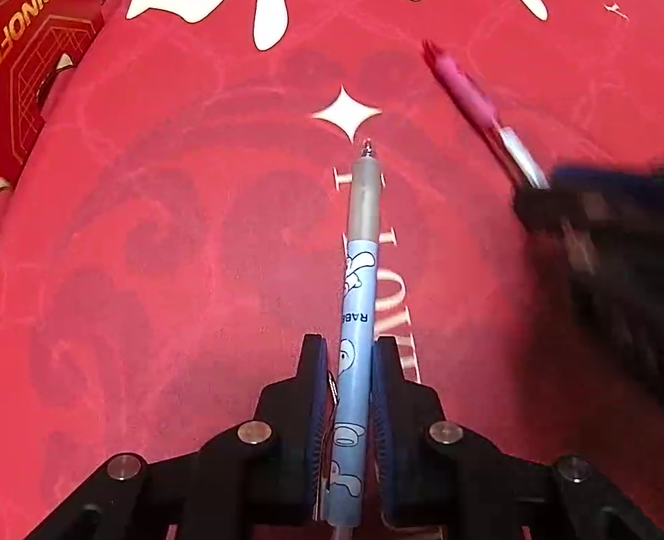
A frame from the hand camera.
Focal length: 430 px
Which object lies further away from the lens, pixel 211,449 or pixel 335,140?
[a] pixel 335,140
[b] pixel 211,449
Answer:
a
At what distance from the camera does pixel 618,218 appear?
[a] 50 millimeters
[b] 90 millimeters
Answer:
b
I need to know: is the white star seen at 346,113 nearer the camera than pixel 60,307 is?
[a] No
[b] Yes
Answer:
a
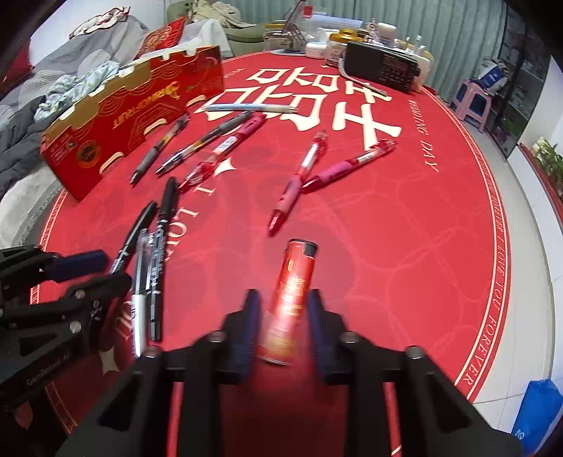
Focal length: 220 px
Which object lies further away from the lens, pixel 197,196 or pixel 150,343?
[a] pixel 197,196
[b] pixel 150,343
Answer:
a
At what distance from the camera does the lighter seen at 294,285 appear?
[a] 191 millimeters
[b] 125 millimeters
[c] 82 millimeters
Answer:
b
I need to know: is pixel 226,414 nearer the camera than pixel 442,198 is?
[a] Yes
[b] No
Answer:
a
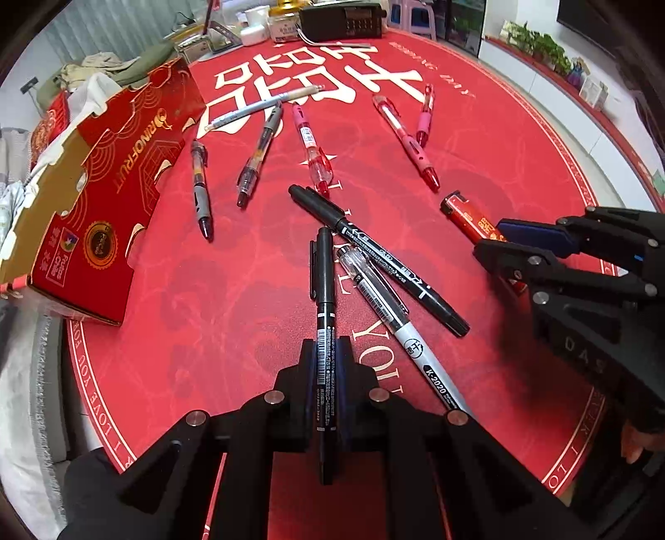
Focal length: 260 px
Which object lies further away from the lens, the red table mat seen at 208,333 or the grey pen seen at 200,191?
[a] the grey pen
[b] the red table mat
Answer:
a
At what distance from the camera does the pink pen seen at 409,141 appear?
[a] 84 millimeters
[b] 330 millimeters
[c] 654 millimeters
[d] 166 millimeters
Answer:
d
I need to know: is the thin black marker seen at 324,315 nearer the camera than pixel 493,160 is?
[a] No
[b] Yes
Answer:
b
